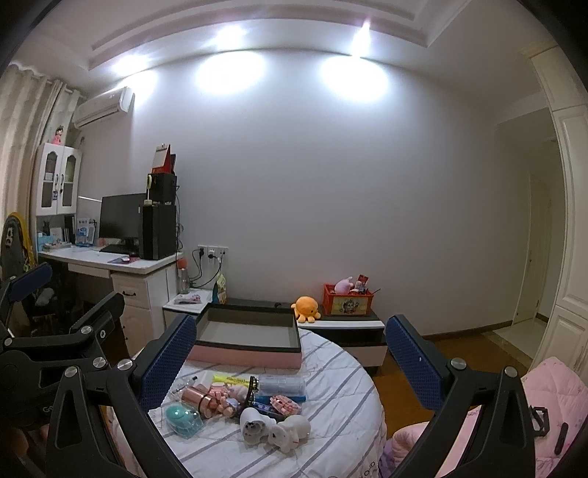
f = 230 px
Given the rose-gold bottle @ x=196, y=397 and the striped cloth @ x=330, y=368, return the one closer to the camera. rose-gold bottle
I want to know how far the white desk @ x=111, y=263 is from the camera. (in centimetres) Leave out the unit. 112.2
Range to the low cabinet @ x=341, y=324? (in centimetres) Leave out the unit. 136.9
how far away is the spot at x=101, y=174 from the teal egg-shaped case @ x=181, y=417
(in centimetres) Leave out the unit. 230.1
Out of the yellow highlighter @ x=229, y=379 and the teal egg-shaped case @ x=181, y=417, which one is the farther away? yellow highlighter
